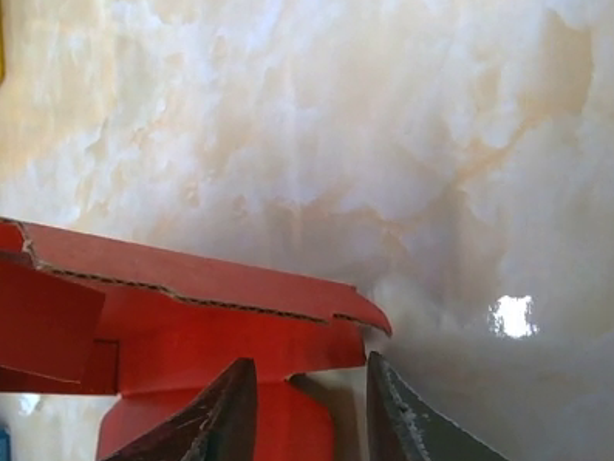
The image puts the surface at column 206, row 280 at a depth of 13.6 cm.
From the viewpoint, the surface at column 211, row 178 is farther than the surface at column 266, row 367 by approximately 3.8 cm.
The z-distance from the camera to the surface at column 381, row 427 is 10.9 cm.
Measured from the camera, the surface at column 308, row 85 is 17.1 cm away.
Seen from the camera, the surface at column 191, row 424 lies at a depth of 9.7 cm.
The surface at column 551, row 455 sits 11.5 cm from the camera.
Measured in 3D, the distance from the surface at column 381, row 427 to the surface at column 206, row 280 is 5.2 cm.
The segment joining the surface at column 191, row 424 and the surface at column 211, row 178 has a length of 12.2 cm.
